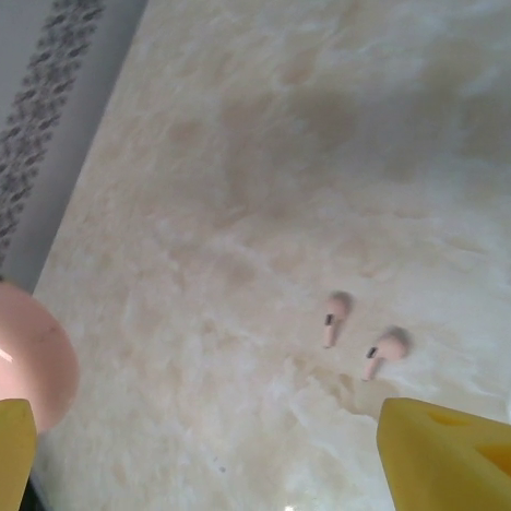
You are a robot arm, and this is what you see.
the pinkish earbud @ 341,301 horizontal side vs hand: right
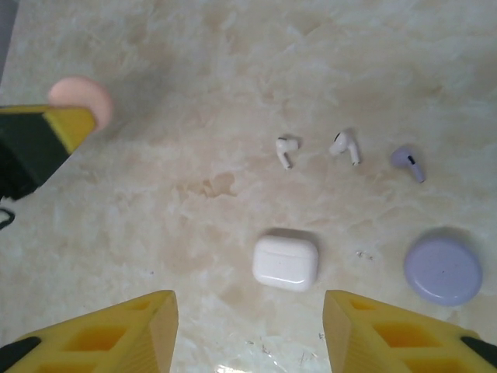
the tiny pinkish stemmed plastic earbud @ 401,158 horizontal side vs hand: right
